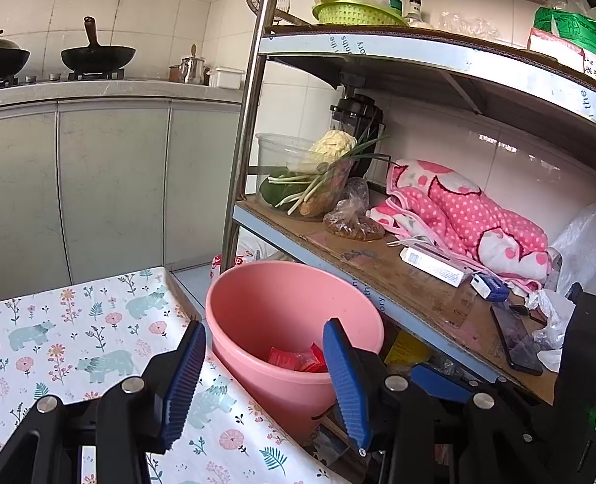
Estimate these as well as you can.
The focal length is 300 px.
From where this photo was taken, how far away is the surface at <163, 174>?
A: 55.4 centimeters
B: 100.0 centimeters
B
The surface at <520, 317> is how far from the surface at <318, 299>?
A: 70.6 centimeters
B: 38.8 centimeters
B
What is the distance between the camera and the surface at <520, 317>?
A: 62.0 centimeters
B: 44.1 centimeters
B
distance from camera to the surface at <371, 296>?
A: 14.4 centimeters
B: 26.5 centimeters
C: 7.8 centimeters
D: 49.0 centimeters
D
Work out whether the surface at <111, 283> or the surface at <192, 442> is the more distant one.
A: the surface at <111, 283>
B: the surface at <192, 442>
A
